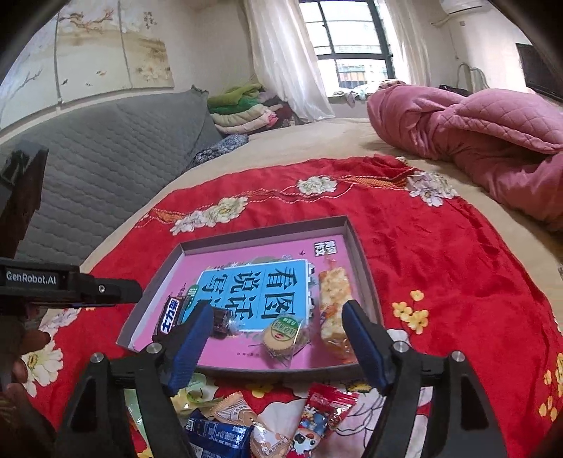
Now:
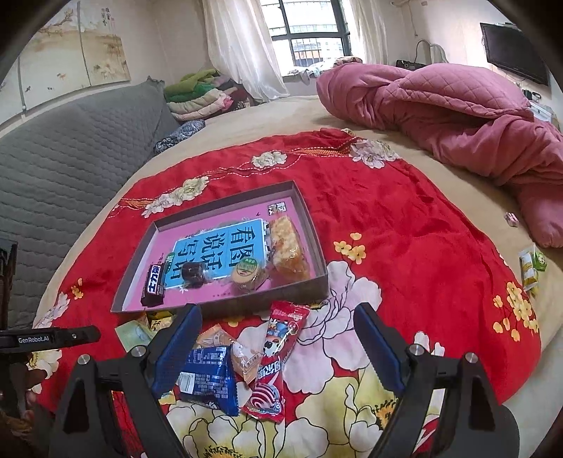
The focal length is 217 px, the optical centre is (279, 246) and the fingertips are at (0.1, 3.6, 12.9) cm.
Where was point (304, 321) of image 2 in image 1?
[348, 411]
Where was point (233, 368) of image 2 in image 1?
[251, 450]
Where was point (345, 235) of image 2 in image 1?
[405, 293]
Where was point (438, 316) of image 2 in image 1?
[495, 400]
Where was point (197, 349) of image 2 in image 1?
[210, 422]
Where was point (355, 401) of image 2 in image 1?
out of view
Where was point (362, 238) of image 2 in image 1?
[425, 299]
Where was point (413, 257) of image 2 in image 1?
[478, 326]
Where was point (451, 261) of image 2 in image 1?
[515, 332]
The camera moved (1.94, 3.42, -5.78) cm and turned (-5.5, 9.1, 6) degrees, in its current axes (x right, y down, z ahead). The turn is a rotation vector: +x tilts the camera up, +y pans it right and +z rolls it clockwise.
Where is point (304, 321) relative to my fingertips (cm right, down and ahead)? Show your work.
Match in image 1: (348, 411)
Lens distortion: too large to triangulate
Depth ≈ 19.7 cm
Right of the camera ≈ 2.4 cm
Down from the camera ≈ 7.1 cm
Offset = (right, down, depth) - fingertips = (2.4, 7.1, 19.7) - (0.1, 3.6, 12.9) = (2.3, 3.5, 6.8) cm
Between the fingers? no
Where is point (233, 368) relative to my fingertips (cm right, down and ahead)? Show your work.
Match in image 1: (251, 450)
Lens distortion: too large to triangulate
Depth ≈ 18.1 cm
Right of the camera ≈ -4.4 cm
Down from the camera ≈ 11.7 cm
Offset = (right, down, depth) - fingertips = (-4.4, 11.7, 18.1) - (0.1, 3.6, 12.9) = (-4.5, 8.1, 5.2) cm
Between the fingers? no
